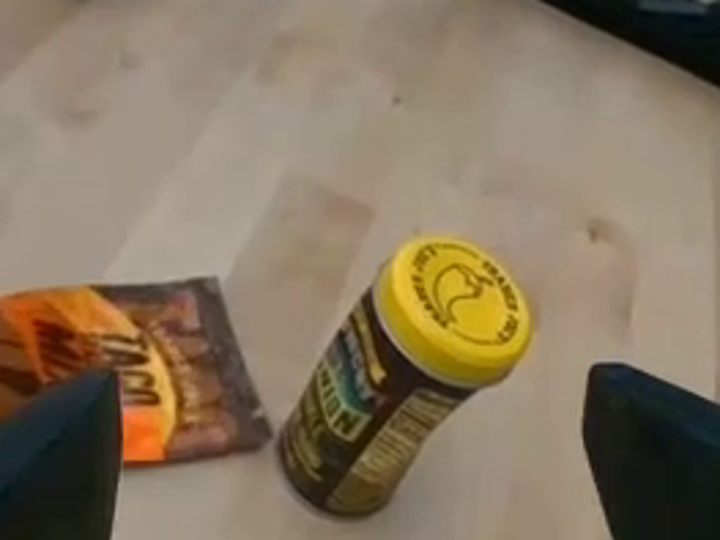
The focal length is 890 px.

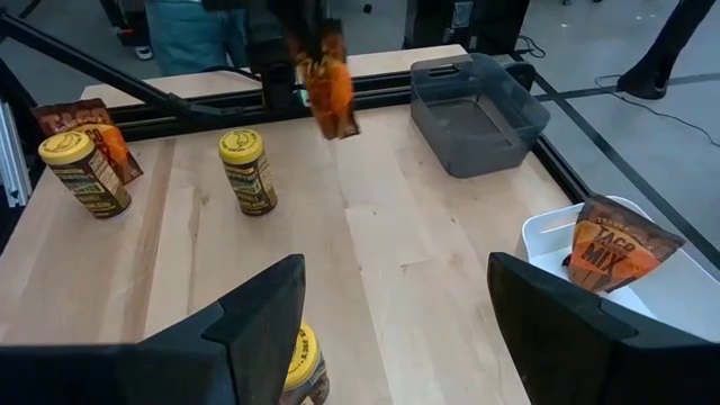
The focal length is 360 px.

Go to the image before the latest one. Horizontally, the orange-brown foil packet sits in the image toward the left.
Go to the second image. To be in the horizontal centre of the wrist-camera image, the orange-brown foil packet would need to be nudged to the left.
